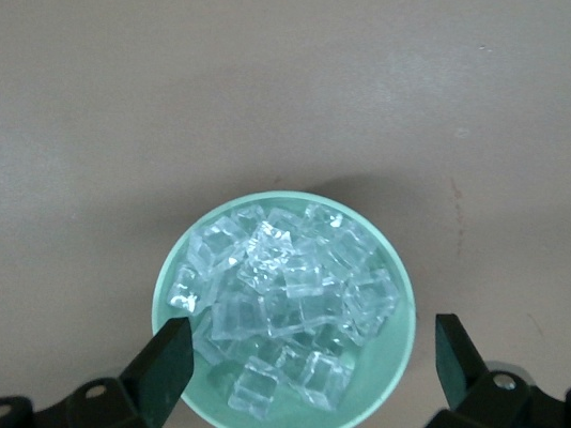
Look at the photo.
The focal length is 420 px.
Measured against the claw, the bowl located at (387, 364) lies right.
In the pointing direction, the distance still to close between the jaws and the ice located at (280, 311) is 6.2 centimeters.
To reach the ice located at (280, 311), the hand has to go left.
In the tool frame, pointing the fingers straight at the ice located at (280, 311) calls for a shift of 2.2 centimeters left and 2.4 centimeters down.
